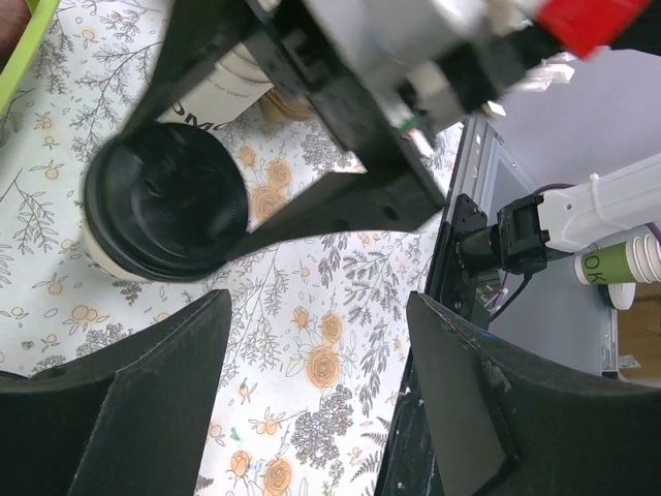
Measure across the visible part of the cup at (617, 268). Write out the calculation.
Physical span ≈ 7.4 cm
Opposite edges: (617, 244), (618, 282)
Span in pixels = √((618 - 617)² + (282 - 244)²) = 38 px
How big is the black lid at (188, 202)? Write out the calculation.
Physical span ≈ 8.3 cm
Opposite edges: (84, 202), (247, 202)
Span in pixels = 247 - 84 = 163 px
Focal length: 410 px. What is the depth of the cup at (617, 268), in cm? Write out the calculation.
Depth = focal length × physical span / span in pixels = 410 × 7.4 / 38 = 79.8 cm
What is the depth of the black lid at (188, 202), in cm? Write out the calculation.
Depth = focal length × physical span / span in pixels = 410 × 8.3 / 163 = 20.9 cm
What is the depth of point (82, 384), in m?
0.07
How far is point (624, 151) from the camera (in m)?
0.69
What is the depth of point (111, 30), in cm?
36.1
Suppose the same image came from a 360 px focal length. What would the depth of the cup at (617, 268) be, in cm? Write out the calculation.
Depth = focal length × physical span / span in pixels = 360 × 7.4 / 38 = 70.1 cm
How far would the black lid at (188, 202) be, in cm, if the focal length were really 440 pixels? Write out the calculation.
Depth = focal length × physical span / span in pixels = 440 × 8.3 / 163 = 22.4 cm
